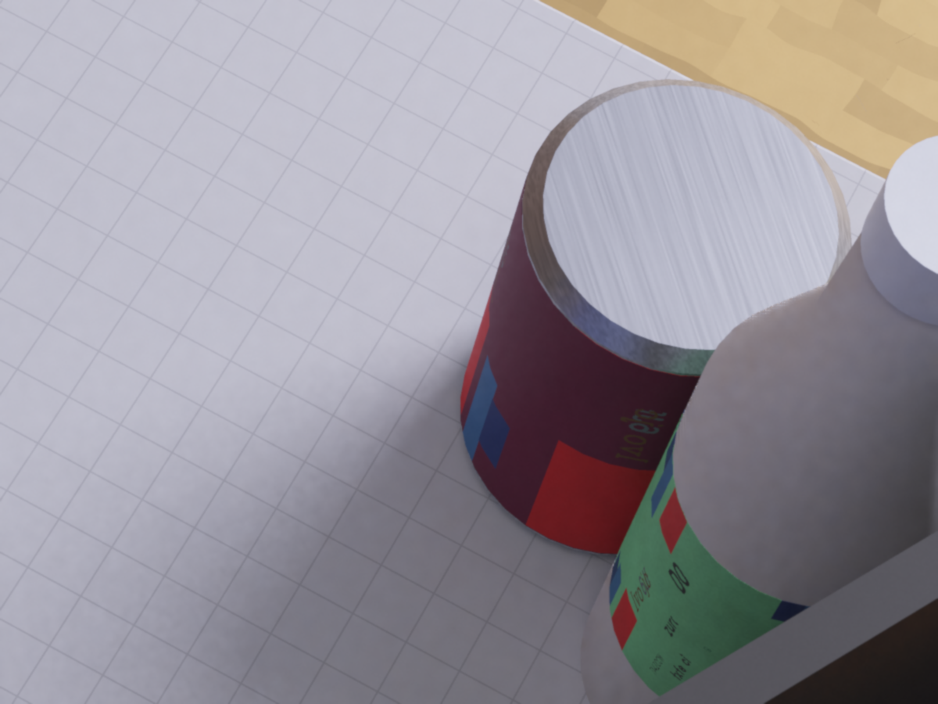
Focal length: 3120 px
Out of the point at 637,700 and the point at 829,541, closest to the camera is the point at 829,541.
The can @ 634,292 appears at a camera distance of 673 millimetres.
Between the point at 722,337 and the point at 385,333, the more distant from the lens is the point at 385,333.
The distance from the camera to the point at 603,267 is 675 millimetres.
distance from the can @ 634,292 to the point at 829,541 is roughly 84 millimetres
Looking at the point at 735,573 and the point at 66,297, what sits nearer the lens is the point at 735,573.
